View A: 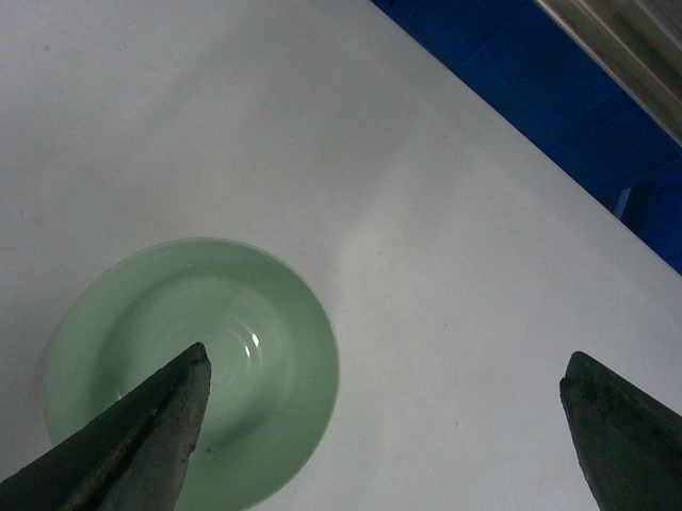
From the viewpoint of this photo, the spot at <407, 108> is 29 centimetres away.
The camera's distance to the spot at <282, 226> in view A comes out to 24 centimetres.
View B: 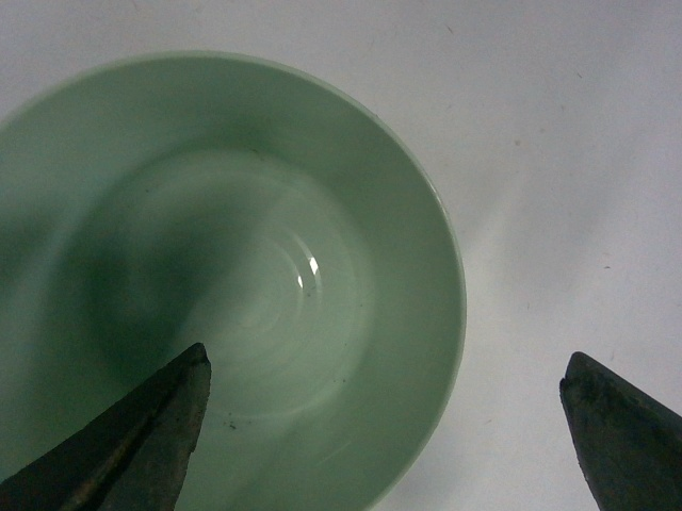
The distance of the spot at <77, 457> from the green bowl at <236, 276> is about 8 centimetres.
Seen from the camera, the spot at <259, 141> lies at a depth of 13 centimetres.
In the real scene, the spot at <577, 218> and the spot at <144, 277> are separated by 16 centimetres, point to point.
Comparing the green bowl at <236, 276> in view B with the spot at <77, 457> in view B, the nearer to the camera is the spot at <77, 457> in view B.
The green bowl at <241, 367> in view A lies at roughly 23 centimetres from the camera.
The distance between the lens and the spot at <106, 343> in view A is 20 centimetres.
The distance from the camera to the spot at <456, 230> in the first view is 29 centimetres.
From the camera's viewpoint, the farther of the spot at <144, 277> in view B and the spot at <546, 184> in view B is the spot at <546, 184> in view B.
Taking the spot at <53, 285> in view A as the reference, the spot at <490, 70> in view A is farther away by 38 centimetres.
